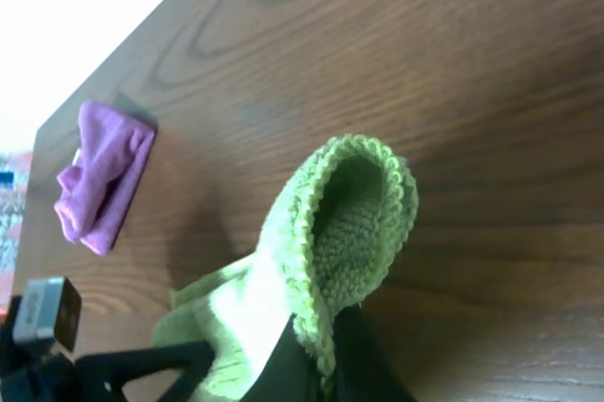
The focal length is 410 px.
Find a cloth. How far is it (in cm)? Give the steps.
Pixel: (99, 181)
Edge pixels: (77, 240), (121, 112)
Span in the image = √((121 − 77)² + (240 − 112)²) = 135 px
True span ≈ 14.0 cm
Distance from the camera = focal length × true span / span in the image = 410 × 14.0 / 135 = 42.5 cm
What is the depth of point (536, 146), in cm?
16.7
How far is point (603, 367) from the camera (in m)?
0.14
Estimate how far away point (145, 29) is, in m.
0.49
